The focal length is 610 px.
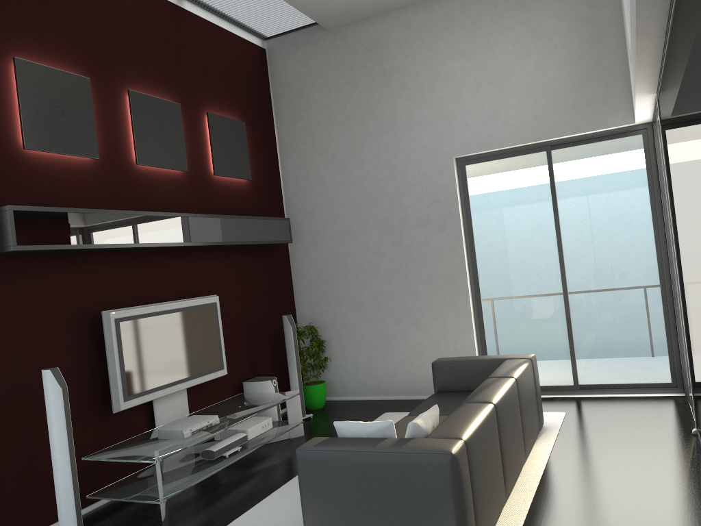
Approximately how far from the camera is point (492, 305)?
6762 millimetres

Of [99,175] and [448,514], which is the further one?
[99,175]

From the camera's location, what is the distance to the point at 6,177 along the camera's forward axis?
4.33 m

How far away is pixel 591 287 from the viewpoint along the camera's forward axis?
20.8 feet

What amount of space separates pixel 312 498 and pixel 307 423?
3.28m

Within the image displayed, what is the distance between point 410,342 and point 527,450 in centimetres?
262

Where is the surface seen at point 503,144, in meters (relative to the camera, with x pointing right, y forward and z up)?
(1.65, 6.54, 1.27)

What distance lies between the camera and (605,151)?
6229 millimetres

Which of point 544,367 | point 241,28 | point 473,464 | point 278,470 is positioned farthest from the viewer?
point 241,28

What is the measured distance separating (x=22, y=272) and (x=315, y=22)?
4.69 meters

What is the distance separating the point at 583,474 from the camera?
422 cm

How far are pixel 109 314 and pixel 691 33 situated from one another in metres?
4.24

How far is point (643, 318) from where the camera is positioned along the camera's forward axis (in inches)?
242

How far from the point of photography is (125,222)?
490 centimetres

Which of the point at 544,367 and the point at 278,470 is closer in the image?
the point at 278,470

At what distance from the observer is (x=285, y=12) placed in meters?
7.02

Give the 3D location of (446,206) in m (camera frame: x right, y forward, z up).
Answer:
(1.08, 6.83, 0.64)

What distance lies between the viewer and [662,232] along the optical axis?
6016 millimetres

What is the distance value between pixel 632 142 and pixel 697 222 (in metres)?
3.55

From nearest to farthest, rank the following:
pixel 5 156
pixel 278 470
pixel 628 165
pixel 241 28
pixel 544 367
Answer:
pixel 5 156
pixel 278 470
pixel 628 165
pixel 544 367
pixel 241 28

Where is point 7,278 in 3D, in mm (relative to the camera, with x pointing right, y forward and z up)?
(-2403, 4249, -108)

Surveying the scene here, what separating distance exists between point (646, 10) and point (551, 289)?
3.89 metres

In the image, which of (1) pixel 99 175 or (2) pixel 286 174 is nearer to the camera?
(1) pixel 99 175
